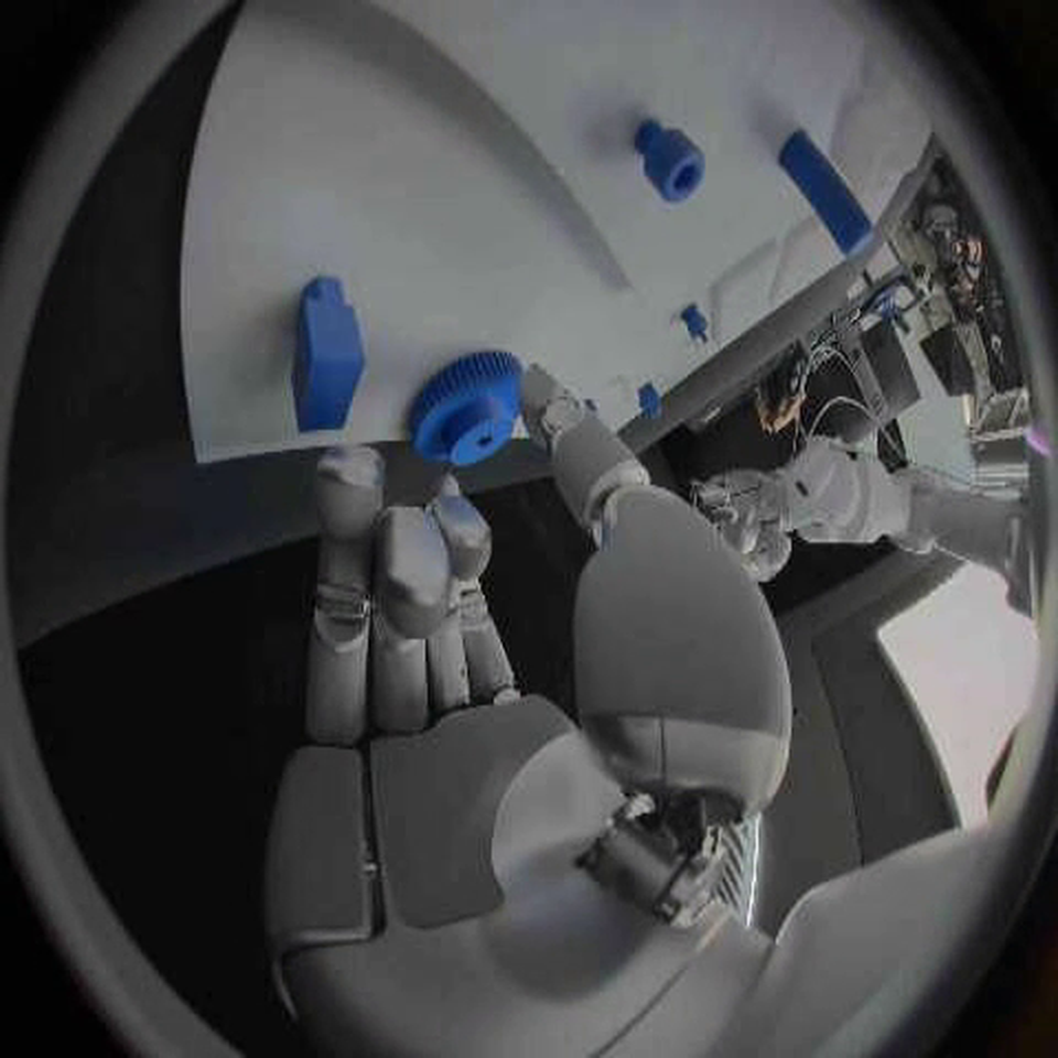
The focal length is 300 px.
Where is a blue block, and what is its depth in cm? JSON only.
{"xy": [327, 355], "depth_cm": 4.9}
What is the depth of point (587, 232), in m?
0.08
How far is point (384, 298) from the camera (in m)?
0.07
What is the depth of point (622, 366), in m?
0.20
